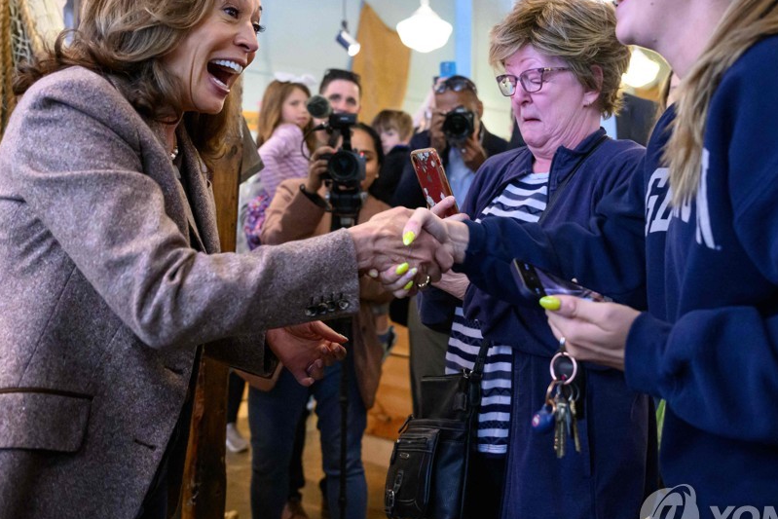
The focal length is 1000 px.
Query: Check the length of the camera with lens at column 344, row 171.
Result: Based on the photo, the length of the camera with lens at column 344, row 171 is estimated at 0.24 m.
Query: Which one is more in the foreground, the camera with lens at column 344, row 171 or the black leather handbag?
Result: Comparing how far the camera with lens at column 344, row 171 and the black leather handbag are from the camera, the nearer is the black leather handbag.
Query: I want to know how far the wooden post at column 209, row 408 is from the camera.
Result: In camera coordinates, the wooden post at column 209, row 408 has a depth of 2.09 m.
